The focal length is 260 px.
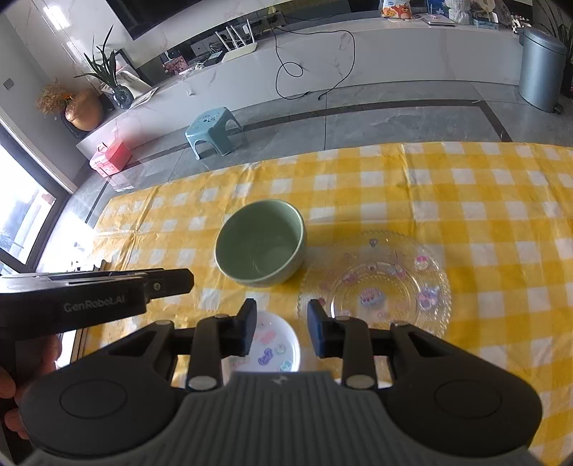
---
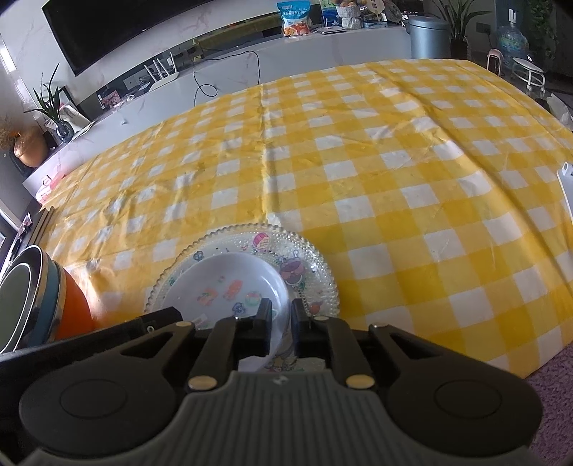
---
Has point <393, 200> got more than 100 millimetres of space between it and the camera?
yes
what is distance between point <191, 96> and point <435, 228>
around 1566 millimetres
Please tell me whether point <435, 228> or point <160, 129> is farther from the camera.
point <160, 129>
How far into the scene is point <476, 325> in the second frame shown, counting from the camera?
around 142 millimetres
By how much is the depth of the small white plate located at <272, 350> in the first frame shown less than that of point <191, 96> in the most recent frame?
1089 millimetres
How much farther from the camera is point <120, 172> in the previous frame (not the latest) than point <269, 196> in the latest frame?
1351 millimetres
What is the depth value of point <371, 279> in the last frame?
around 187 millimetres
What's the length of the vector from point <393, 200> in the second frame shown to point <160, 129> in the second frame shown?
around 480 millimetres
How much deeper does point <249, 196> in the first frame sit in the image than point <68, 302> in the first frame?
around 300 millimetres
